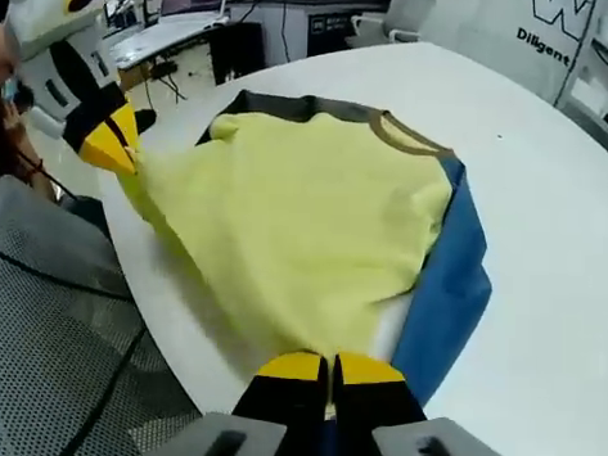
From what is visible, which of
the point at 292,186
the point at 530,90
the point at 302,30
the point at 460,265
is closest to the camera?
the point at 460,265

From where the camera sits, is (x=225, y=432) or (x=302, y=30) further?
(x=302, y=30)

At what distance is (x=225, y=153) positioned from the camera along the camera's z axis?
0.306 meters

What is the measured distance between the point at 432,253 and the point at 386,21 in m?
2.353

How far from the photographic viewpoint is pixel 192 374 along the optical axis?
183mm

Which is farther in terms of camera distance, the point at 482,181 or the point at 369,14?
the point at 369,14

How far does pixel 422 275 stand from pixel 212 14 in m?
0.636

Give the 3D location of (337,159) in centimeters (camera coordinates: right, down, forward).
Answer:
(4.1, -8.4, 32.5)

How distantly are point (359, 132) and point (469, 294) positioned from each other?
0.261 meters

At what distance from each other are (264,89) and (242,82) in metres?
0.070

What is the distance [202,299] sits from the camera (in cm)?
22.3

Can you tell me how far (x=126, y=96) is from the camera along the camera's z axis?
0.156m

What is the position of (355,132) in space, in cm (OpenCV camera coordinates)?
(7.1, -13.5, 36.2)

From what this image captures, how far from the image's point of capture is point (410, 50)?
2.286 feet

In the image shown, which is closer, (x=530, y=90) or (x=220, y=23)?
(x=220, y=23)

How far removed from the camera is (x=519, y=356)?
172 millimetres

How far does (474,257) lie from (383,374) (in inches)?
7.59

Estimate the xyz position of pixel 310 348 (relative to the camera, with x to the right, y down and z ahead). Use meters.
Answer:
(0.002, 0.050, 0.105)

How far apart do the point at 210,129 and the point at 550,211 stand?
508 mm

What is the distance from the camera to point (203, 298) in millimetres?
225

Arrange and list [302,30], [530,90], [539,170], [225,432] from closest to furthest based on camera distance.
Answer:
[225,432] → [539,170] → [530,90] → [302,30]

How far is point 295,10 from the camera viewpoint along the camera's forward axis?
5.294 ft

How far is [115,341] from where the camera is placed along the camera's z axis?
18.3 cm
